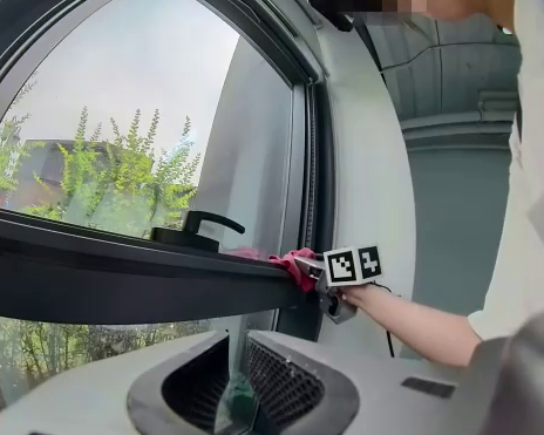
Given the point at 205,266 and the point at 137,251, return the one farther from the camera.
The point at 205,266.
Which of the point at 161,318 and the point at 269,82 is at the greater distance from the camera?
The point at 269,82.
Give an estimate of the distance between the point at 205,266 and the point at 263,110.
Roughly 58.2 centimetres.
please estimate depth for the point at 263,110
Roughly 59.2 centimetres.
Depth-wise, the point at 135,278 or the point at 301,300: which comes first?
The point at 135,278.
